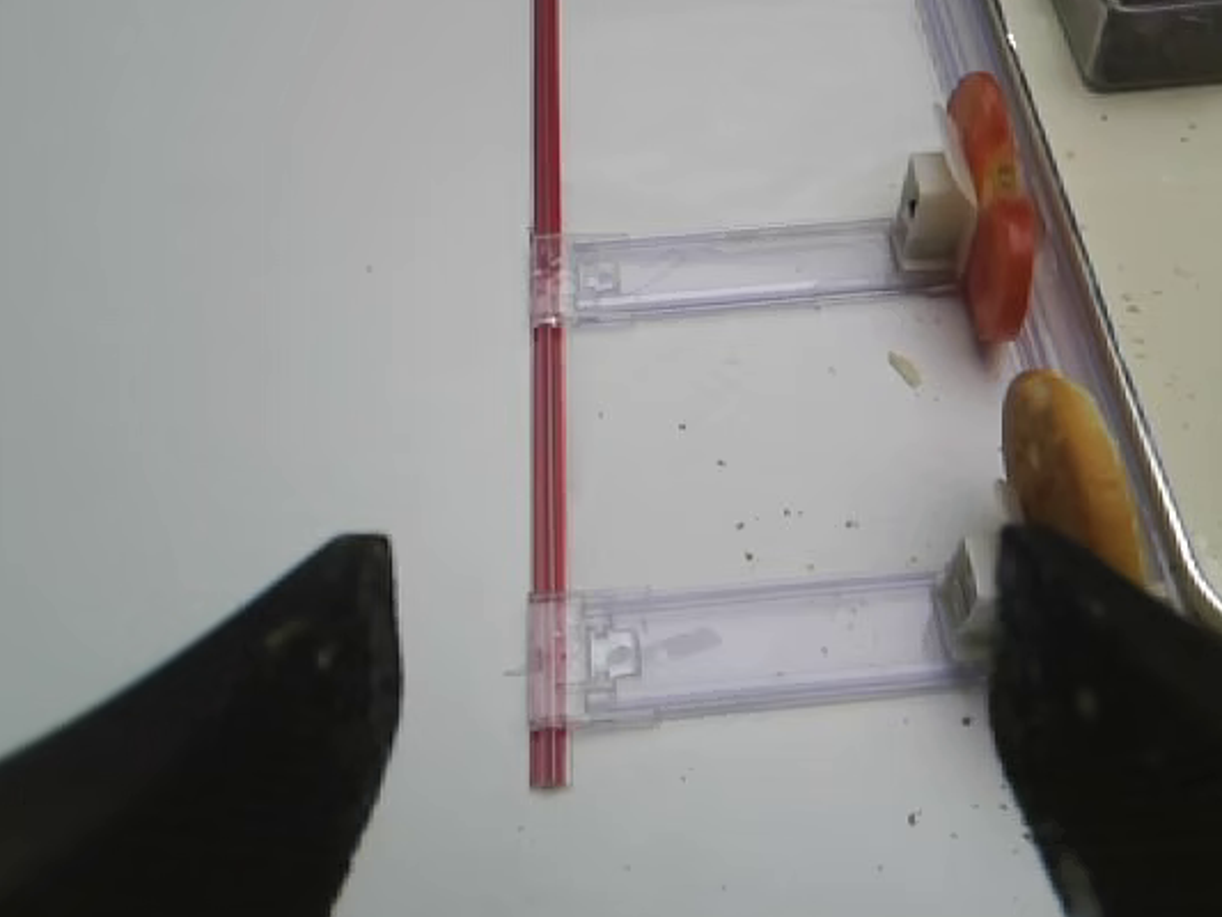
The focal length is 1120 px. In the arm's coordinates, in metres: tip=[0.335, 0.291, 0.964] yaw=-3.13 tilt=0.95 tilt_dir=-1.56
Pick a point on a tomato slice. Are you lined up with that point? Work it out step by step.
Tomato slice: pixel (1003, 241)
Going straight down, the gripper lands at: (686, 890)
Gap right in the picture: about 0.098 m
Gap up in the picture: about 0.174 m
Picture right, in the arm's axes = (cos(yaw), sin(yaw)) = (cos(-3.13), sin(-3.13)) = (-1.000, -0.012)
Picture up, in the arm's axes = (-sin(yaw), cos(yaw)) = (0.012, -1.000)
Move = gap right * picture right + gap up * picture up = 0.098 * (-1.000, -0.012) + 0.174 * (0.012, -1.000) = (-0.096, -0.175) m
Target = tip + move = (0.335, 0.291) + (-0.096, -0.175) = (0.239, 0.116) m
Length of the move = sqrt((-0.096)^2 + (-0.175)^2) = 0.200 m
Lined up (within 0.02 m)? 0.200 >= 0.02, so no
